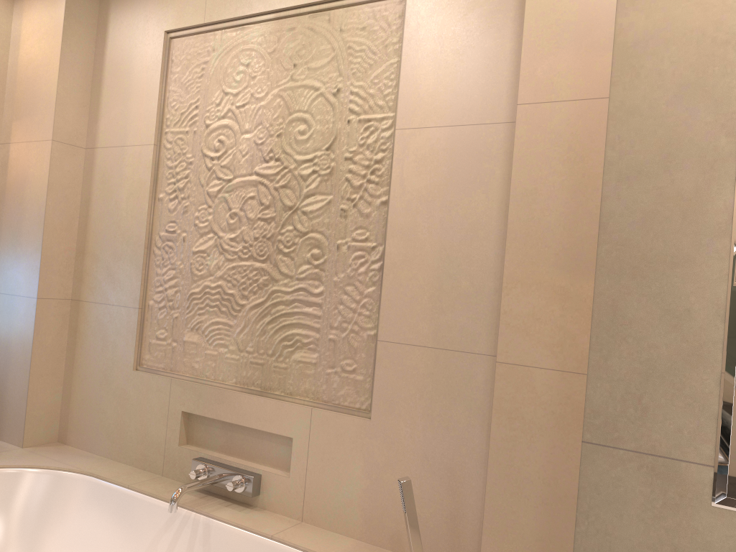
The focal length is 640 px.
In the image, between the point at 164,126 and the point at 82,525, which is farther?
the point at 164,126

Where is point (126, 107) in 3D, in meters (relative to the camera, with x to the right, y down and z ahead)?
(-0.97, -0.68, 2.57)

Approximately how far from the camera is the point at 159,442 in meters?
2.36

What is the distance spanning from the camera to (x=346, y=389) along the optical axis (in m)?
1.99

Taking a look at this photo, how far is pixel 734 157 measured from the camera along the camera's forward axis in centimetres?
67

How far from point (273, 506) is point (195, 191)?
1161 millimetres

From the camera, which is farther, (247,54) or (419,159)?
(247,54)

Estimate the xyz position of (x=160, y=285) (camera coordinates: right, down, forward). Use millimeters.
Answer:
(-797, 37, 2451)

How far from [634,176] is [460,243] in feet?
3.55

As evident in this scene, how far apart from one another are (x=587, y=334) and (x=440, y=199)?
0.59 metres

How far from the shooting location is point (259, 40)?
2.27 meters

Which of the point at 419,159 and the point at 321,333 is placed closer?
the point at 419,159

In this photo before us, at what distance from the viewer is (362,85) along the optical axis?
2030mm

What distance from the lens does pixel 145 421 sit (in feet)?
7.90

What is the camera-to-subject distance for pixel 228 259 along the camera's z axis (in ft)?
7.47

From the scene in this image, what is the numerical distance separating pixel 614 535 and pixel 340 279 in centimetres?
140

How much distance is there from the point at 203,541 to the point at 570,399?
4.03 feet

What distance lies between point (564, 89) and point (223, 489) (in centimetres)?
167

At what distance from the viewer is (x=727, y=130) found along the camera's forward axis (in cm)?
67

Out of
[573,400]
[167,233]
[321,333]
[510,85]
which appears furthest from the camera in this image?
[167,233]

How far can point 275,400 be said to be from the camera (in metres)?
2.10

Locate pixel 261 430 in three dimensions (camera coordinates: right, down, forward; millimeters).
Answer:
(-361, 528, 2172)

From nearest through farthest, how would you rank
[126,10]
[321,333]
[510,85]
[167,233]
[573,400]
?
[573,400] → [510,85] → [321,333] → [167,233] → [126,10]
